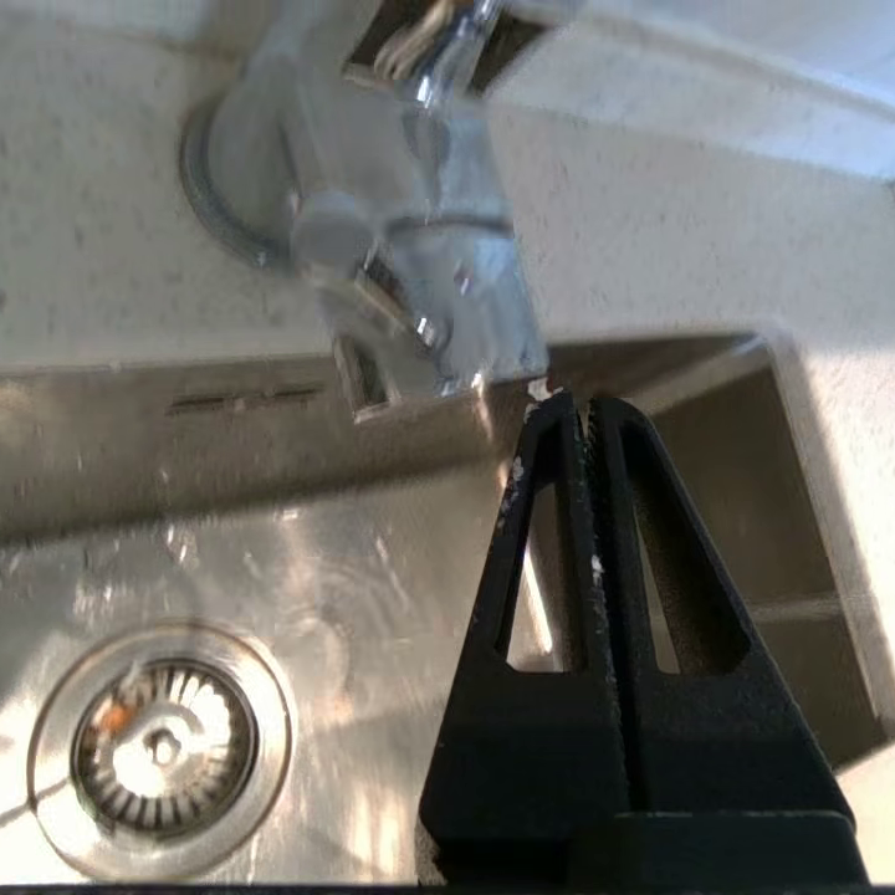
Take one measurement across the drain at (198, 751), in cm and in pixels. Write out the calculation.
True span ≈ 11.8 cm
Endpoints: (31, 751), (290, 751)
Span in pixels = 290 − 31 = 259 px
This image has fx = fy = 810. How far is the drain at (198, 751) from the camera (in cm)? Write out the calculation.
Distance = focal length × true span / span in pixels = 810 × 11.8 / 259 = 36.9 cm
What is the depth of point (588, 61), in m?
0.309
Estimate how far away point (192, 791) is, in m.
0.390
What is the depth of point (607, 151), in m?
0.342
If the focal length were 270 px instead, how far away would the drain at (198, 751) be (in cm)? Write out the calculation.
Distance = focal length × true span / span in pixels = 270 × 11.8 / 259 = 12.3 cm
